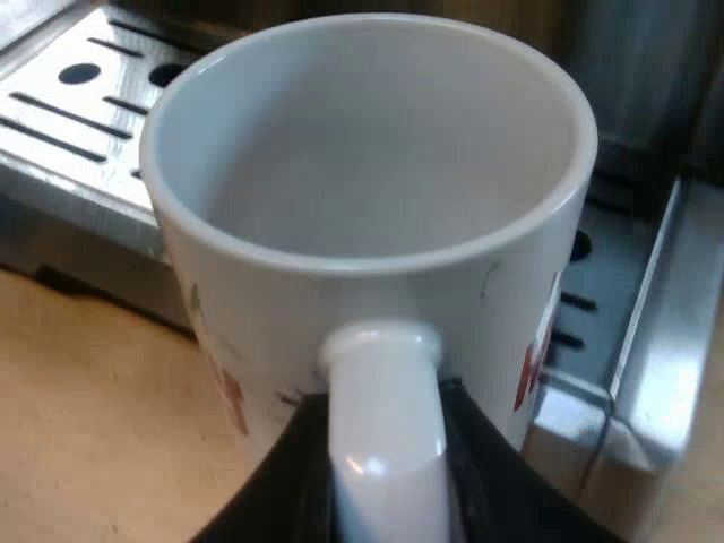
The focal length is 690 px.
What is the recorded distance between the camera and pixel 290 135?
0.553ft

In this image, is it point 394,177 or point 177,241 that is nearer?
point 177,241

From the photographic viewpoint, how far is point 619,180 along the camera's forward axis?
10.87 inches

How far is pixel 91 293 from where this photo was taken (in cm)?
31.7

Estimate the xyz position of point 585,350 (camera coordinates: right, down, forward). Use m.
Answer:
(0.068, 0.021, 0.222)

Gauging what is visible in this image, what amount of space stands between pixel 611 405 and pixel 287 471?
151 mm

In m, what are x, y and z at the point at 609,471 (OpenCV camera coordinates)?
(0.070, 0.056, 0.207)

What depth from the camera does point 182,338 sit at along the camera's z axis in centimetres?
30.0

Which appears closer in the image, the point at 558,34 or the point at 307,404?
the point at 307,404

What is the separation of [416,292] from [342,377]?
1.8 cm

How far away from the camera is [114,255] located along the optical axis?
10.51 inches

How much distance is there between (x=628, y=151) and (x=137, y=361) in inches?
8.67

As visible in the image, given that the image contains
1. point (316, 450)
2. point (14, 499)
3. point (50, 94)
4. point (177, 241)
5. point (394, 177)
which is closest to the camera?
point (316, 450)

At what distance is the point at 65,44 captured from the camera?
34.5 centimetres

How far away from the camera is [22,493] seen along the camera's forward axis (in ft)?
0.833

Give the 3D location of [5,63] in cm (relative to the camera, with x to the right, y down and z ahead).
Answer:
(-18.0, -10.8, 34.1)

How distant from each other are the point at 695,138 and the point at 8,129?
28.4 centimetres

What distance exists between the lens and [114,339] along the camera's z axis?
0.300 meters

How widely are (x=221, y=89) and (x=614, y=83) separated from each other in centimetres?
17.5

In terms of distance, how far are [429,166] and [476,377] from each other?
63 mm

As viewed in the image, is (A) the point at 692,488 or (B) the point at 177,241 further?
(A) the point at 692,488

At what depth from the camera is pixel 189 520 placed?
24.7cm

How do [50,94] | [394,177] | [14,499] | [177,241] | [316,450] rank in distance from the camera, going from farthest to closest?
[50,94], [14,499], [394,177], [177,241], [316,450]
